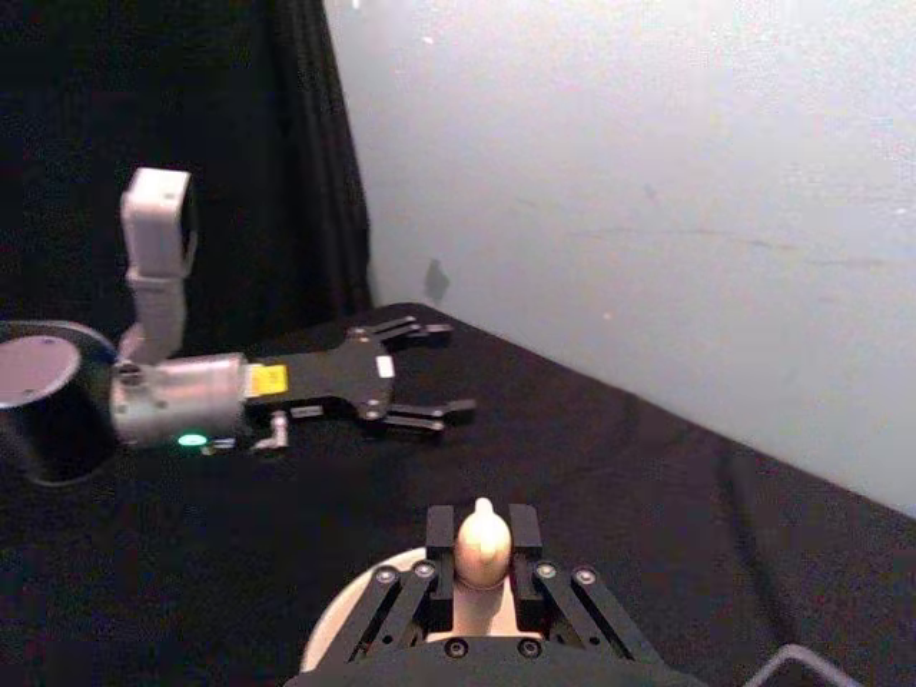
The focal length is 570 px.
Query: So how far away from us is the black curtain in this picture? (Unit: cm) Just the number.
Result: 88.7
